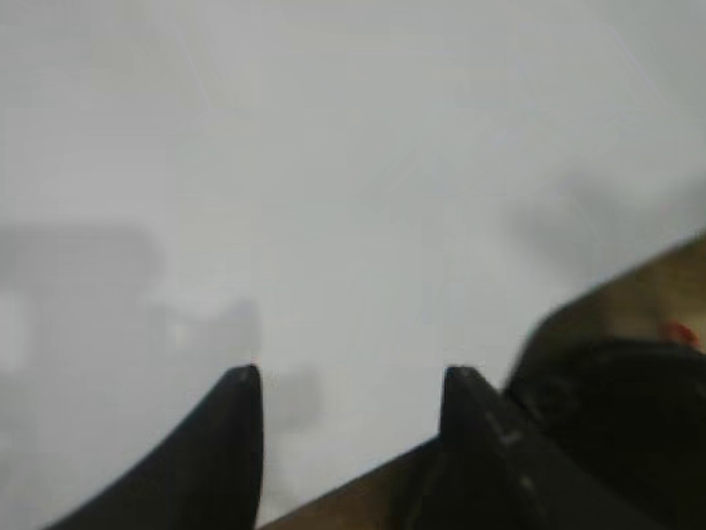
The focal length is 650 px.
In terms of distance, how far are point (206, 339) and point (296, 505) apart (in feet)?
0.266

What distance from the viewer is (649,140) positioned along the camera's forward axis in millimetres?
319

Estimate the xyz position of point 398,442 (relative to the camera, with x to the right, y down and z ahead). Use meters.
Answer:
(0.020, 0.077, 0.289)

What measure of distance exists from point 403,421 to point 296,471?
0.166ft

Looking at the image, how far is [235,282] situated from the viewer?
303 millimetres

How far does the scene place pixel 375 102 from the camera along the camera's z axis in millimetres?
323

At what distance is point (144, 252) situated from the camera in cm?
30.5

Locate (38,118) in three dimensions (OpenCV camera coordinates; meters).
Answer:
(-0.155, -0.072, 0.319)

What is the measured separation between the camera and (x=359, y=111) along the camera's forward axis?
1.055 ft

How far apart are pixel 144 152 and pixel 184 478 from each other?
26.1 centimetres

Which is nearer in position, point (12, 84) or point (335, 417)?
point (335, 417)

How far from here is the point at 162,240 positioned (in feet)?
1.005

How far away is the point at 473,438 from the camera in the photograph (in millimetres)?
97

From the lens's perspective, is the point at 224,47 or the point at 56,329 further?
the point at 224,47

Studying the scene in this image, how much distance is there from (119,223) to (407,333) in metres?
0.144

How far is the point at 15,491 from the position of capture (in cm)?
28.2

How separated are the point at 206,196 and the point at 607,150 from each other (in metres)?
0.194

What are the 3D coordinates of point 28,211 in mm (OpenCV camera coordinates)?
(-154, -25, 309)

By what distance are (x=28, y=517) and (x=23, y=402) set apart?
4.8 centimetres

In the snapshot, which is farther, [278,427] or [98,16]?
[98,16]

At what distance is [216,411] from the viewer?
0.321 ft
